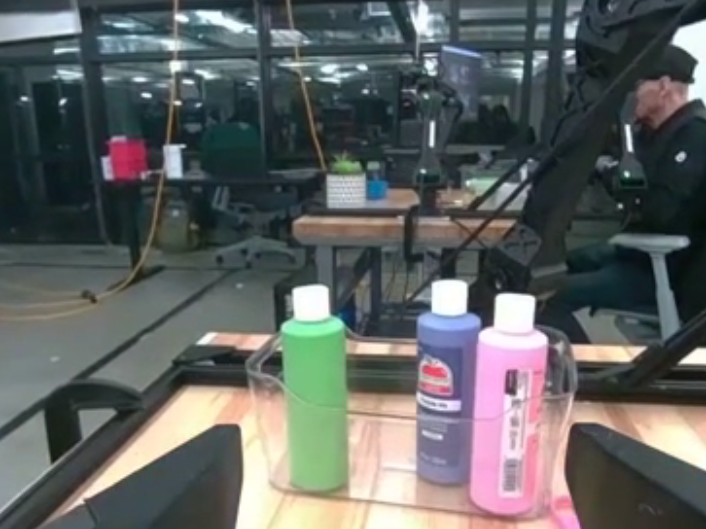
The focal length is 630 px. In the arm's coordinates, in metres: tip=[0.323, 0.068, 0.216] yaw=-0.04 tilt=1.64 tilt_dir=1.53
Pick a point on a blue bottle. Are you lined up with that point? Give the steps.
Blue bottle: pixel (452, 325)
Going straight down, the gripper lands: below the image
Gap right in the image ≈ 0.055 m
Gap up in the image ≈ 0.362 m
Image right, in the arm's axes = (cos(yaw), sin(yaw)) = (cos(-0.04), sin(-0.04)) = (0.999, -0.040)
Image up, in the arm's axes = (-sin(yaw), cos(yaw)) = (0.040, 0.999)
Move = gap right * image right + gap up * image up = 0.055 * (0.999, -0.040) + 0.362 * (0.040, 0.999) = (0.069, 0.359) m
Target = tip + move = (0.323, 0.068) + (0.069, 0.359) = (0.392, 0.427) m
Length of the move = sqrt(0.069^2 + 0.359^2) = 0.366 m
Lined up (within 0.02 m)? 0.366 >= 0.02, so no
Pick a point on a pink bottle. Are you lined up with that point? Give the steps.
Pink bottle: pixel (512, 352)
Going straight down, the gripper lands: below the image
Gap right in the image ≈ 0.091 m
Gap up in the image ≈ 0.319 m
Image right, in the arm's axes = (cos(yaw), sin(yaw)) = (cos(-0.04), sin(-0.04)) = (0.999, -0.040)
Image up, in the arm's axes = (-sin(yaw), cos(yaw)) = (0.040, 0.999)
Move = gap right * image right + gap up * image up = 0.091 * (0.999, -0.040) + 0.319 * (0.040, 0.999) = (0.104, 0.315) m
Target = tip + move = (0.323, 0.068) + (0.104, 0.315) = (0.427, 0.383) m
Length of the move = sqrt(0.104^2 + 0.315^2) = 0.332 m
Lined up (within 0.02 m)? 0.332 >= 0.02, so no
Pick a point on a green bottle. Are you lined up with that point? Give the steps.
Green bottle: pixel (312, 333)
Going straight down, the gripper lands: below the image
Gap right in the image ≈ -0.050 m
Gap up in the image ≈ 0.349 m
Image right, in the arm's axes = (cos(yaw), sin(yaw)) = (cos(-0.04), sin(-0.04)) = (0.999, -0.040)
Image up, in the arm's axes = (-sin(yaw), cos(yaw)) = (0.040, 0.999)
Move = gap right * image right + gap up * image up = -0.050 * (0.999, -0.040) + 0.349 * (0.040, 0.999) = (-0.036, 0.351) m
Target = tip + move = (0.323, 0.068) + (-0.036, 0.351) = (0.287, 0.419) m
Length of the move = sqrt((-0.036)^2 + 0.351^2) = 0.353 m
Lined up (within 0.02 m)? 0.353 >= 0.02, so no
